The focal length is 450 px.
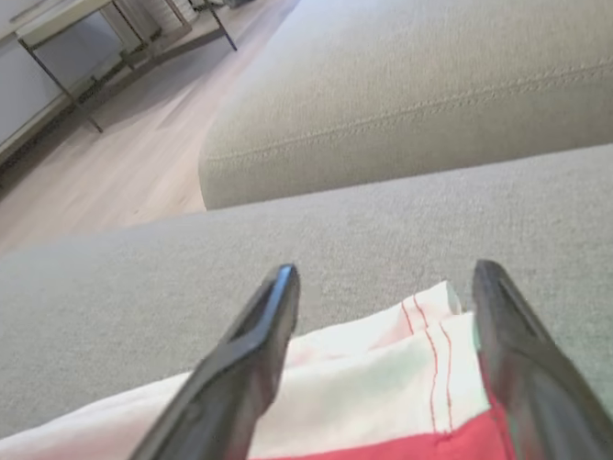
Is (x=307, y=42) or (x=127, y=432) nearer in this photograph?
(x=127, y=432)

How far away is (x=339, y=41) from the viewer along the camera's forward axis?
0.506 meters

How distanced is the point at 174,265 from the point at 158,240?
0.174 feet

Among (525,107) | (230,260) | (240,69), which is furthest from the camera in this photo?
(240,69)

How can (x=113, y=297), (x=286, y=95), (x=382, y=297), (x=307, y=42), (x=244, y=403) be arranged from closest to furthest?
(x=244, y=403)
(x=382, y=297)
(x=113, y=297)
(x=286, y=95)
(x=307, y=42)

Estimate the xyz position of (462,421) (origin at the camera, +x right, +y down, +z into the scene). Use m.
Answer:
(0.042, 0.052, 0.116)

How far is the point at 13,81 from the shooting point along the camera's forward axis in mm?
2275

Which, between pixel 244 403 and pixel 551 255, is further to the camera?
pixel 551 255

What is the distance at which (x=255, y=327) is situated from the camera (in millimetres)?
94

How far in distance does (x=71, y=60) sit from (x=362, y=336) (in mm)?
2756

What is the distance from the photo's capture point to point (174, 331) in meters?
0.240

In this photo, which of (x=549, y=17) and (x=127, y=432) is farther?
(x=549, y=17)

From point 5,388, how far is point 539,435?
0.994 ft

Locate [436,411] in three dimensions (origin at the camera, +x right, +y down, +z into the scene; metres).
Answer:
(0.037, 0.052, 0.123)

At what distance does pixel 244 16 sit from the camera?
2.737 meters

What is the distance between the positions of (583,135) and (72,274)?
40.9 centimetres

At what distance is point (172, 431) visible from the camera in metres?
0.070

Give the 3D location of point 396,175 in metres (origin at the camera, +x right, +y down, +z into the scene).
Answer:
(0.084, -0.051, 0.414)

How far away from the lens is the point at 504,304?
0.289ft

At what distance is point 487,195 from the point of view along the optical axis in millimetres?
210

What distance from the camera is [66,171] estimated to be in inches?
80.00

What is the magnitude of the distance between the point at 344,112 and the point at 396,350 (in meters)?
0.328

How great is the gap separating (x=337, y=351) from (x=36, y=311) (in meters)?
0.266
